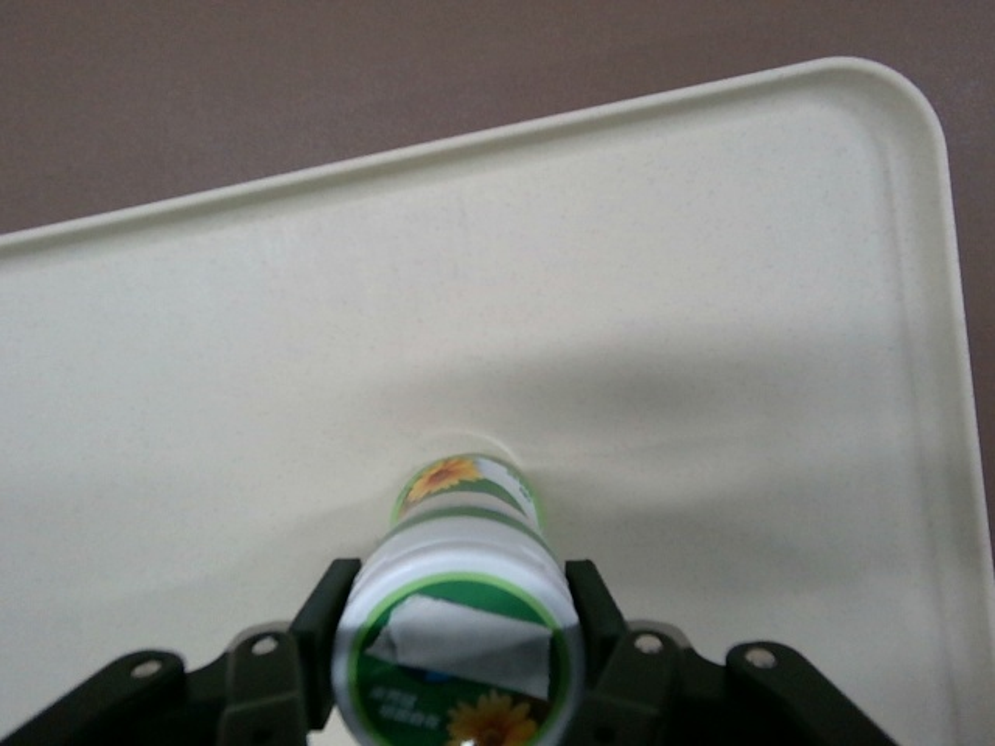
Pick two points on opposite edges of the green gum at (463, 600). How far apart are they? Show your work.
True size ≈ 4.6 cm
Edge pixels: (345, 600), (572, 600)
Apparent size = 572 − 345 = 227 px
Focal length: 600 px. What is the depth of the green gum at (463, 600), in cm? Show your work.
Depth = focal length × true size / apparent size = 600 × 4.6 / 227 = 12.2 cm
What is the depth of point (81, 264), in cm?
19.7
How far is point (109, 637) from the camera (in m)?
0.211
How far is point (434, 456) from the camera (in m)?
0.204
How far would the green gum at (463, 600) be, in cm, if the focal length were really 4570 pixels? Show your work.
Depth = focal length × true size / apparent size = 4570 × 4.6 / 227 = 92.6 cm
